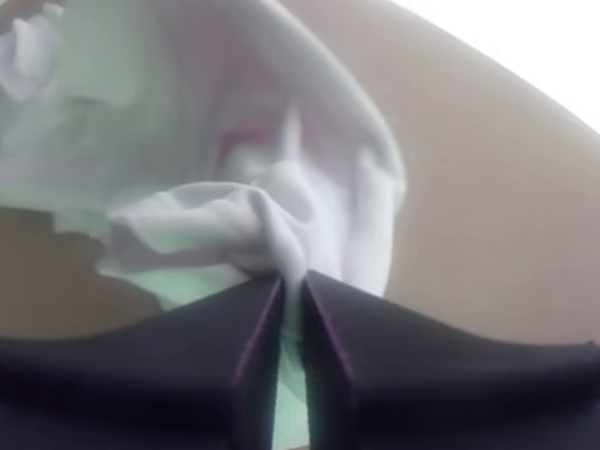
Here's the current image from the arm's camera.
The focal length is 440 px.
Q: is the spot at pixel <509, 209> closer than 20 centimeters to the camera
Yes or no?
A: No.
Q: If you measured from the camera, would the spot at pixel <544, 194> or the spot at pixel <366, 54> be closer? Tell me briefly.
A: the spot at pixel <544, 194>
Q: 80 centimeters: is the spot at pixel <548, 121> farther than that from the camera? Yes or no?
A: No.
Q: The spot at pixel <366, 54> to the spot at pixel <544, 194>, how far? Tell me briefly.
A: Roughly 24.2 centimeters in a straight line.
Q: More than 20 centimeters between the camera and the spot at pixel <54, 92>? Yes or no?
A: Yes.
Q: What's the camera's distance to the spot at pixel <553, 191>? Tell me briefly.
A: 37.8 centimeters or so.
